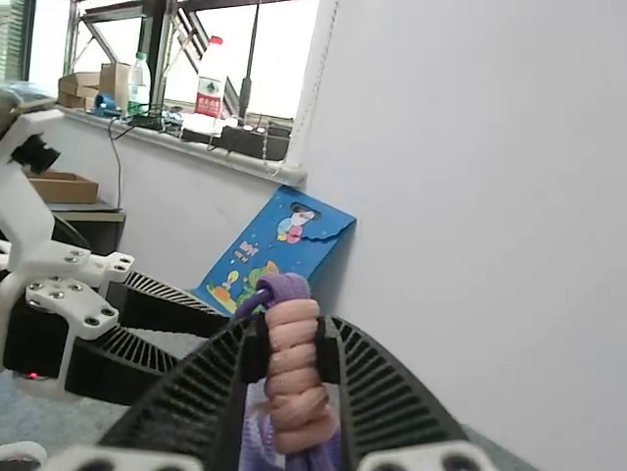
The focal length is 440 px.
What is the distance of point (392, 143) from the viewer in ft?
2.244

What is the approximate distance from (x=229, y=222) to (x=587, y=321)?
711 mm

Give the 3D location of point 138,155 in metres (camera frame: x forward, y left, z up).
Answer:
(1.287, 0.536, 0.234)

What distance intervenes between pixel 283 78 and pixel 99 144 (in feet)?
2.428

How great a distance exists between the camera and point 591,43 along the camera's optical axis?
0.507 meters

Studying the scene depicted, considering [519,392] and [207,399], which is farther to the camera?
[519,392]

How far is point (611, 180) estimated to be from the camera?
0.489 m

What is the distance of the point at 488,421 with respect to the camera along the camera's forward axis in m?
0.584

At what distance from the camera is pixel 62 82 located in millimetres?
1716

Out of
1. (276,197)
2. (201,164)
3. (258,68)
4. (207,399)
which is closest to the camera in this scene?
(207,399)

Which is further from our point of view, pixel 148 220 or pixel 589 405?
pixel 148 220

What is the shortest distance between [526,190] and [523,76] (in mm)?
145

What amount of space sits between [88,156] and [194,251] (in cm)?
75.5

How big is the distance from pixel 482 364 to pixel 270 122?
2.497 ft

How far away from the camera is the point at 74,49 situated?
87.49 inches

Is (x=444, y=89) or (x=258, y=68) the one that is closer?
(x=444, y=89)

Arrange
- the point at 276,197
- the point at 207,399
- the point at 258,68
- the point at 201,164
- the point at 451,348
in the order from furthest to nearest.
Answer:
the point at 258,68, the point at 201,164, the point at 276,197, the point at 451,348, the point at 207,399

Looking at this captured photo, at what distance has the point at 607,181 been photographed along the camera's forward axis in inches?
19.36

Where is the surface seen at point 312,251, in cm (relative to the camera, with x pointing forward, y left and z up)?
(72.2, 1.8, -2.6)

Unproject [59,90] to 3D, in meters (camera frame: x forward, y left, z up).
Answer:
(1.722, 1.027, 0.564)

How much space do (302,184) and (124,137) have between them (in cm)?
79.4

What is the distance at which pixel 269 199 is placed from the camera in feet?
2.924

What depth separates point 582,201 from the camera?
1.669 feet
